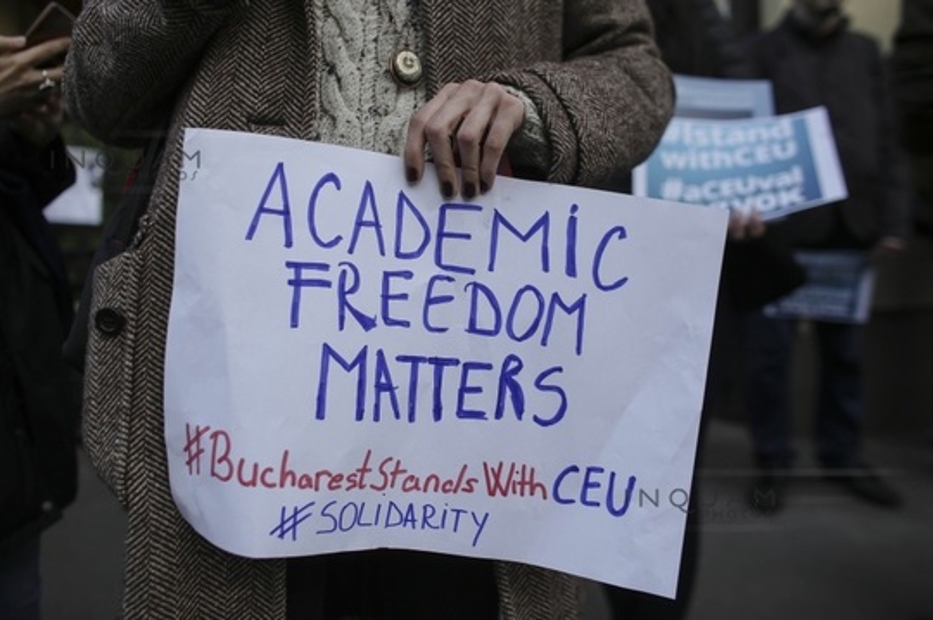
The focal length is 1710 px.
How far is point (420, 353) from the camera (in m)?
1.30
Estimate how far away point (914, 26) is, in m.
1.89
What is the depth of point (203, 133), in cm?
125.6
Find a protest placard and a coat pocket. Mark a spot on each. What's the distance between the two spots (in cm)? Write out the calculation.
Protest placard: pixel (434, 363), depth ≈ 129.9 cm
Coat pocket: pixel (111, 368), depth ≈ 129.9 cm
Difference across the image ≈ 24.5 cm
Depth difference = 129.9 − 129.9 = 0.0 cm
Straight-line distance = √(difference across the image² + depth difference²) = √(24.5² + 0.0²) = 24.5 cm
